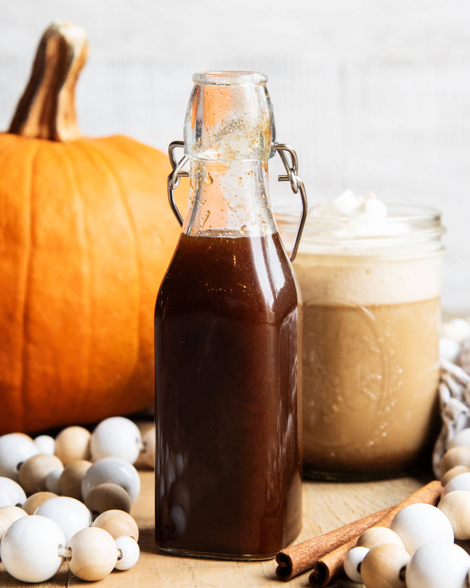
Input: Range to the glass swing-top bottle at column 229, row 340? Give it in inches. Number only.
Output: 16.8
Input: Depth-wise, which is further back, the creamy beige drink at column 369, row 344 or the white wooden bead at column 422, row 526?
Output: creamy beige drink
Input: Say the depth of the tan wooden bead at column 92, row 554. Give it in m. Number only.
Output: 0.416
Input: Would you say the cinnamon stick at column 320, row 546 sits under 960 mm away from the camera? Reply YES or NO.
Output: YES.
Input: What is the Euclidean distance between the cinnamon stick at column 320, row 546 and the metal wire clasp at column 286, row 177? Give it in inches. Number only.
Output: 5.9
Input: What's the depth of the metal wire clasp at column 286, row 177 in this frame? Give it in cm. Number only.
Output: 45.9
